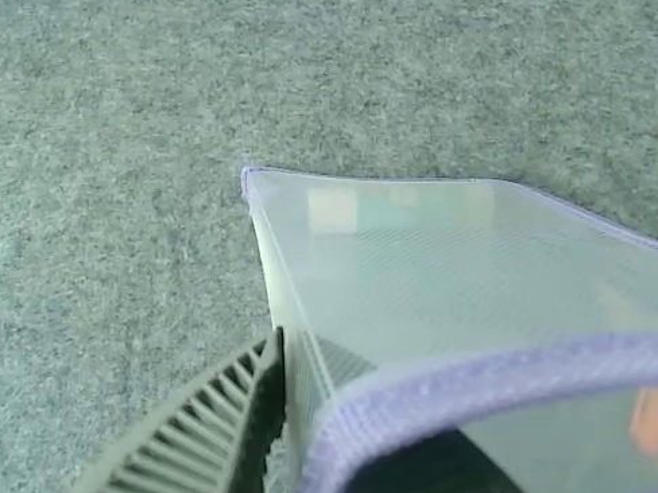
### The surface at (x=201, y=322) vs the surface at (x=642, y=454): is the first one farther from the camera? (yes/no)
Yes.

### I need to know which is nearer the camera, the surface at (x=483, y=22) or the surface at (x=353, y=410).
surface at (x=353, y=410)

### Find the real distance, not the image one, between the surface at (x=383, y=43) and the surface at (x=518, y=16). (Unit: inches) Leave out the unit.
2.9

